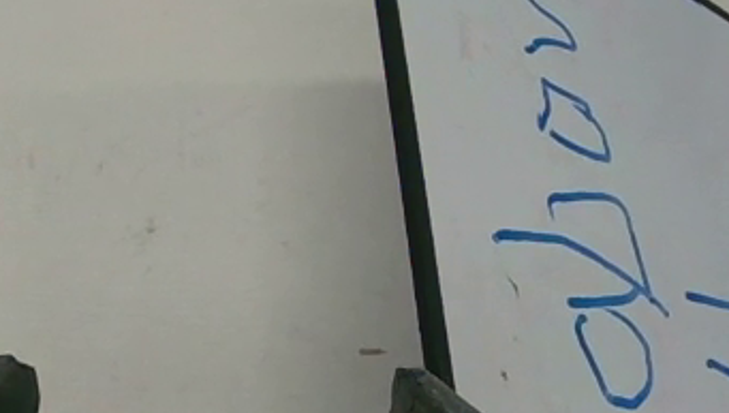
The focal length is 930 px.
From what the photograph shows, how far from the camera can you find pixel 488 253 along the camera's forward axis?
0.278m

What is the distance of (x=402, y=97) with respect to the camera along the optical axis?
0.925 ft

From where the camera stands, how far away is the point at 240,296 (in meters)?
0.445

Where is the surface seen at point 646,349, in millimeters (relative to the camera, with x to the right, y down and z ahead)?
(91, 47, 315)

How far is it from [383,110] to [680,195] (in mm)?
179

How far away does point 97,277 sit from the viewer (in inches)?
17.25

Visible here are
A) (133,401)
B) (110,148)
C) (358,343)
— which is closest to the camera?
(133,401)

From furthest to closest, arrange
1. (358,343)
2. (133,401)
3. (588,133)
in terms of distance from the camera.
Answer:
1. (358,343)
2. (133,401)
3. (588,133)

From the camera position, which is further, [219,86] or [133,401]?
[219,86]

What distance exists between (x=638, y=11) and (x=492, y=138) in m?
0.159

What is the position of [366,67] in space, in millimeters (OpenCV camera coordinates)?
(-1, -76, 525)

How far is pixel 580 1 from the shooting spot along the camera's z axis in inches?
15.58

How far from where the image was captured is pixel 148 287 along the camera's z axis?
17.29 inches

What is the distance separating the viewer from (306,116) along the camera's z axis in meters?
0.502

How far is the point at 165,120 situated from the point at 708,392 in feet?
0.966

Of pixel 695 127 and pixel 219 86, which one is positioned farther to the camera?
pixel 219 86

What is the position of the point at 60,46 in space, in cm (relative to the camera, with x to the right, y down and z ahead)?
(-16.8, -8.9, 50.2)

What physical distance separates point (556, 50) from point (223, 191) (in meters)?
0.186

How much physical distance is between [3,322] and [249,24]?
0.218 metres

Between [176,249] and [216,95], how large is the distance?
96 mm

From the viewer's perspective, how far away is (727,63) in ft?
1.562

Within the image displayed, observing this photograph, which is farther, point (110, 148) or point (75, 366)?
point (110, 148)

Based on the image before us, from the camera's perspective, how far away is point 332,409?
42.4 cm
